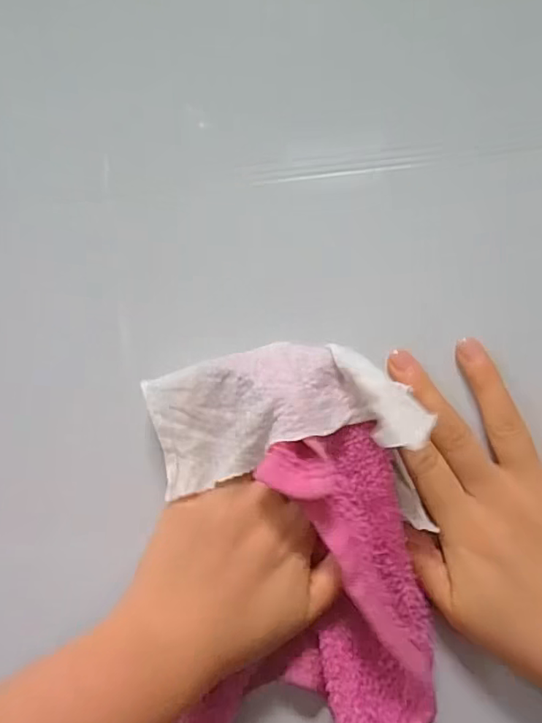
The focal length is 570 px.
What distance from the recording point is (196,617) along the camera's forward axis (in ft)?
0.845

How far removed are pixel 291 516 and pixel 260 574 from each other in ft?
0.103

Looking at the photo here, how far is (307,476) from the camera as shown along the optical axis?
26.3 centimetres

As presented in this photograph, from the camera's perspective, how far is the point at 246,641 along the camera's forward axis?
260mm

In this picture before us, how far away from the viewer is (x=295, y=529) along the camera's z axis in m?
0.285

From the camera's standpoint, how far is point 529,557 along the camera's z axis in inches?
10.26

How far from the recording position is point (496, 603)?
25.9 centimetres

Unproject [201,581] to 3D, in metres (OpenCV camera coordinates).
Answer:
(-0.032, 0.104, 0.267)

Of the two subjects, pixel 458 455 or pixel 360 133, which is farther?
pixel 360 133

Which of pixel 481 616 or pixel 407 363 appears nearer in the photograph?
pixel 481 616

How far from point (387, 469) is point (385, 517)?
22 mm

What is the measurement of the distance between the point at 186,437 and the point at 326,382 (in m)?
0.078

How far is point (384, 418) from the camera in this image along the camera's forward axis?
9.66 inches

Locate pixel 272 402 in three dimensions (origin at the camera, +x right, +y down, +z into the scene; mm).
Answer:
(1, 20, 281)

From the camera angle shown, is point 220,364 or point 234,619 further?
point 220,364

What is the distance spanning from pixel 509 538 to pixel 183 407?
17.1 centimetres

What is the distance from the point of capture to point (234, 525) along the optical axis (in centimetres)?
28.0

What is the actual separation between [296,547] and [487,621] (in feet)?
0.306

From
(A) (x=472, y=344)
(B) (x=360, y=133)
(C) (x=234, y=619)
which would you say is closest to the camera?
(C) (x=234, y=619)

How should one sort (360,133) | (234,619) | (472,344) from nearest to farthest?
(234,619) → (472,344) → (360,133)

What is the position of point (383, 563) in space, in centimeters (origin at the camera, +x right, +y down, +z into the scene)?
(5.4, 9.7, 27.4)

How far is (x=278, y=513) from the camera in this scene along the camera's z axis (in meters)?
0.284

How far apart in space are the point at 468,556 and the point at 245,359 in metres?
0.145
